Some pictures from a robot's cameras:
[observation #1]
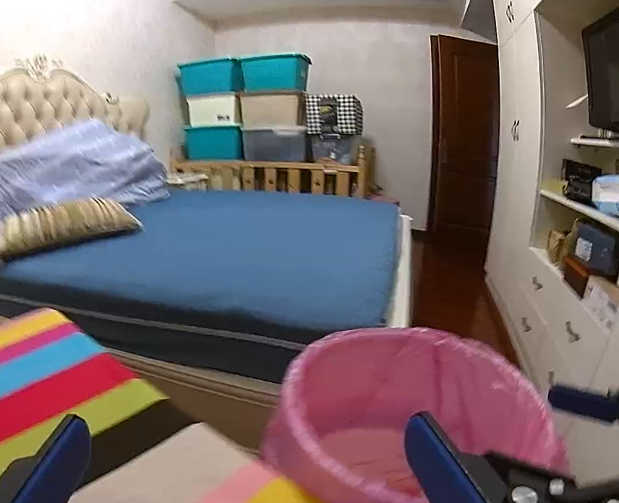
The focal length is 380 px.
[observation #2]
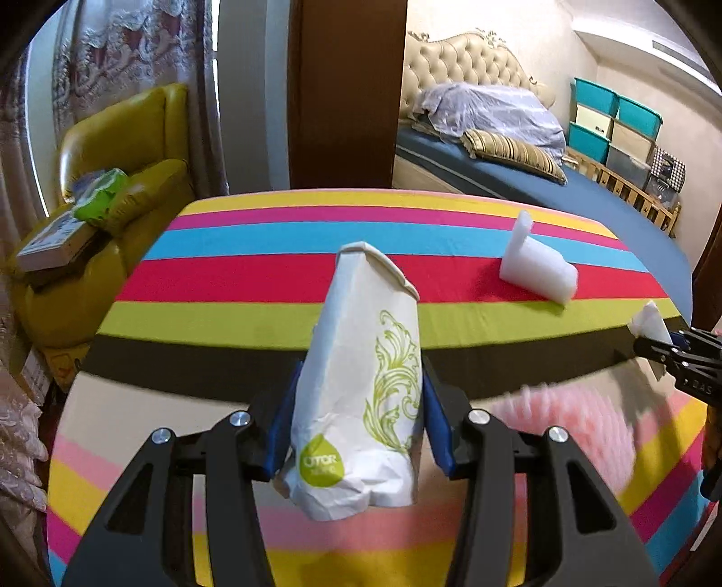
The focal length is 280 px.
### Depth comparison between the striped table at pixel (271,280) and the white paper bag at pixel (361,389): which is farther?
The striped table is the more distant one.

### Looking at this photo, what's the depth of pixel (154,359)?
0.16m from the camera.

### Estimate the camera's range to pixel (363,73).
Somewhere near 0.49m.

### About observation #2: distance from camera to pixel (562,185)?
I'd say 1.08m.

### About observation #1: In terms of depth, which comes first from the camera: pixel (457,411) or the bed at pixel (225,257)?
That's pixel (457,411).

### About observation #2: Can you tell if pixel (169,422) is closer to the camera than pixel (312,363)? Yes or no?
No

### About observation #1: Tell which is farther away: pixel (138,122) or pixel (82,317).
Farther: pixel (138,122)

